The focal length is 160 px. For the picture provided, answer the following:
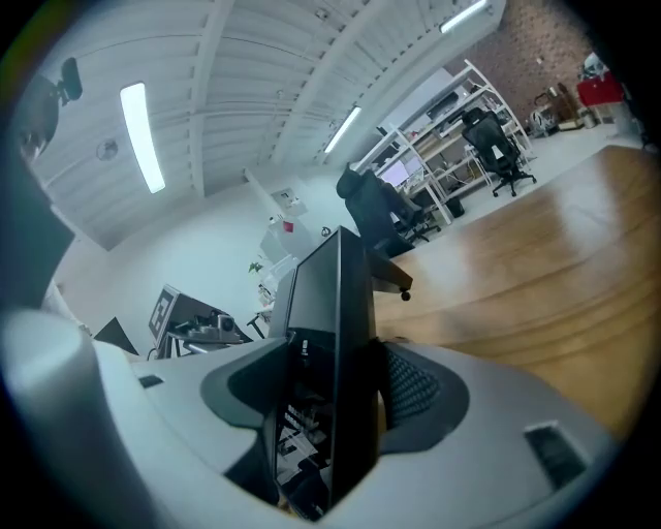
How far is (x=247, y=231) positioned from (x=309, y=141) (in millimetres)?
2459

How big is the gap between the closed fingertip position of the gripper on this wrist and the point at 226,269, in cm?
244.0

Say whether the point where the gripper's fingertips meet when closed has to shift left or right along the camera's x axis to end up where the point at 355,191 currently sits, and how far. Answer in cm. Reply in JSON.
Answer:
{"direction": "right", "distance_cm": 19.6}

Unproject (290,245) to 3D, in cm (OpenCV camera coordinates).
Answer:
(-53.1, -21.6, 203.0)

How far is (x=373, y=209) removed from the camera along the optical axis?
1.000 m

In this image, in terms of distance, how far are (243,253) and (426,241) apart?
2.762 meters

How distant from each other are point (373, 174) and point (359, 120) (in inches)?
141.00

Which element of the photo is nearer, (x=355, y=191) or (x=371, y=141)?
(x=355, y=191)

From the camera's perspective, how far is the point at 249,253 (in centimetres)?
227.2

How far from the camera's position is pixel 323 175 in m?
3.837

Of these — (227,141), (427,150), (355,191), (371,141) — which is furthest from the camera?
(371,141)

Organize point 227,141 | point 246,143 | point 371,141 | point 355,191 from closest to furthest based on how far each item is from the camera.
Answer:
1. point 355,191
2. point 227,141
3. point 246,143
4. point 371,141

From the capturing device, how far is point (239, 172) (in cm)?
243.5

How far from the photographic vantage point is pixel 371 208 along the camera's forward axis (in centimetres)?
101.6

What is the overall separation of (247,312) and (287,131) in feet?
9.884

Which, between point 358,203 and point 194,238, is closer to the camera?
point 358,203

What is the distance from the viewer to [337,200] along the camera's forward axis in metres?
3.714

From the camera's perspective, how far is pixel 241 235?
7.507 feet

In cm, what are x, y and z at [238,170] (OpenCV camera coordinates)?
(-170.9, -167.6, 239.3)

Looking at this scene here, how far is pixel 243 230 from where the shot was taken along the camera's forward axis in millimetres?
2328

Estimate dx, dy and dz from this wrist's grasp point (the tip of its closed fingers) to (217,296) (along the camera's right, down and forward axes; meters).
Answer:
(-1.553, 0.422, 1.741)

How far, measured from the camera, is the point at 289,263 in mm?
1505

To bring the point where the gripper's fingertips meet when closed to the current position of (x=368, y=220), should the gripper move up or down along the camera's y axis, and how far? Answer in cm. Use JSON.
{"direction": "up", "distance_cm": 35.7}

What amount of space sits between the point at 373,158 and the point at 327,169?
52.87 inches

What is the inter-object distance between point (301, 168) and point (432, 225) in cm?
316.7

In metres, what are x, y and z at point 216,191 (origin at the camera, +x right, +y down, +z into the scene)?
(-2.009, -1.232, 2.246)

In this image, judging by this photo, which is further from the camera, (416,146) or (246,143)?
(416,146)
